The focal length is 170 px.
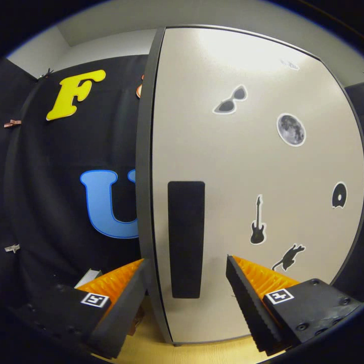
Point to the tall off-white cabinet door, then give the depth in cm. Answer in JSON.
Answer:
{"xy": [264, 202], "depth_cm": 16.0}

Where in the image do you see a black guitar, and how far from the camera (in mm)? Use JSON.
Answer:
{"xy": [257, 222], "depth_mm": 161}

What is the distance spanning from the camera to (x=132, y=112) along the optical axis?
61.0 centimetres

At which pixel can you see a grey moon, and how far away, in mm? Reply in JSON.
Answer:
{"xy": [291, 130], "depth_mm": 156}

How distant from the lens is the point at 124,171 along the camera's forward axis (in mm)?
602

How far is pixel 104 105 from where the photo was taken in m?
0.588

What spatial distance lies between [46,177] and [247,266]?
783mm

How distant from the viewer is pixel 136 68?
2.009 ft

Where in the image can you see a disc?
(339, 196)

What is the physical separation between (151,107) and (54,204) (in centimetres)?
67.5

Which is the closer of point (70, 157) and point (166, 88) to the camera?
point (166, 88)

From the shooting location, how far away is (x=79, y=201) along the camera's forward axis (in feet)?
1.885

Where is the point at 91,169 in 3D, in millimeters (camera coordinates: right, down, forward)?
(-354, -59, 582)

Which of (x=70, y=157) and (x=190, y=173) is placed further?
(x=70, y=157)

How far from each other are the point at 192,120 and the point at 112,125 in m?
0.561

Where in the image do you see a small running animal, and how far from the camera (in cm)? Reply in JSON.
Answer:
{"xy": [289, 257], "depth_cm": 16.3}

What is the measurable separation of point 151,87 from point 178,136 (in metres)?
0.079

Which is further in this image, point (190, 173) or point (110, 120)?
point (110, 120)

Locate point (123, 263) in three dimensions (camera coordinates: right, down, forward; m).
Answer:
(-0.258, 0.400, 0.608)

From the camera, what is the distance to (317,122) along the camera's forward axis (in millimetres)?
153

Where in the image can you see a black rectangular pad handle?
[186,237]

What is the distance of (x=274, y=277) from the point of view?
8.5 centimetres

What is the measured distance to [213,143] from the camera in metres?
0.158
